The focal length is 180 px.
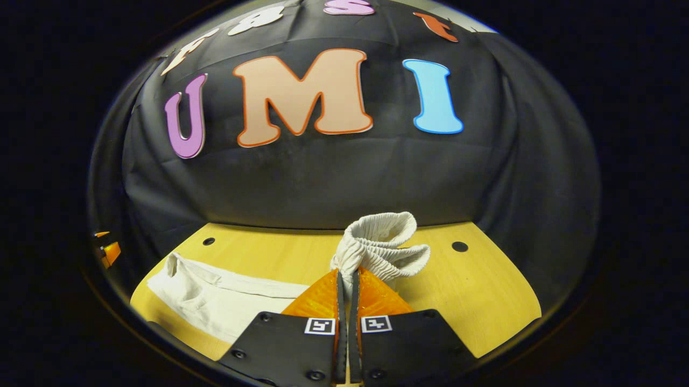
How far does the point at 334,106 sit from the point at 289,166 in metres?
0.218

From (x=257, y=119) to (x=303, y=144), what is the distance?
6.02 inches

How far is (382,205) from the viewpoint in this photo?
0.527 m

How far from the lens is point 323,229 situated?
58.0 centimetres

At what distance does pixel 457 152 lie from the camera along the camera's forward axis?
0.440 meters

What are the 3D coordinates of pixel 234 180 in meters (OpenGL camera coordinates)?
(-0.344, 0.060, -0.457)

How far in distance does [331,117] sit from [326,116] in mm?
13

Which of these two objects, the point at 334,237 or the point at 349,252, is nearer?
the point at 349,252

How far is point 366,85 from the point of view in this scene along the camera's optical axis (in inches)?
13.91

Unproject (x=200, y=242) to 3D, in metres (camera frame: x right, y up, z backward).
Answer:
(-0.552, -0.194, -0.465)

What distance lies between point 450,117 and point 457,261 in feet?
1.550

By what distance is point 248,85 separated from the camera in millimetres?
303

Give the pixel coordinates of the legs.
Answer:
(215, 295)

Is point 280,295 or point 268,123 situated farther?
point 268,123

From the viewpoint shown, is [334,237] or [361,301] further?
[334,237]

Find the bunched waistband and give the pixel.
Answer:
(382, 242)

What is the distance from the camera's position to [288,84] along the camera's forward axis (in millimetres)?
322

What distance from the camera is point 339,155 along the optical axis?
1.455 ft

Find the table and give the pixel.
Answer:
[484,301]

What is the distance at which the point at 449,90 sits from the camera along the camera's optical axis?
350 millimetres
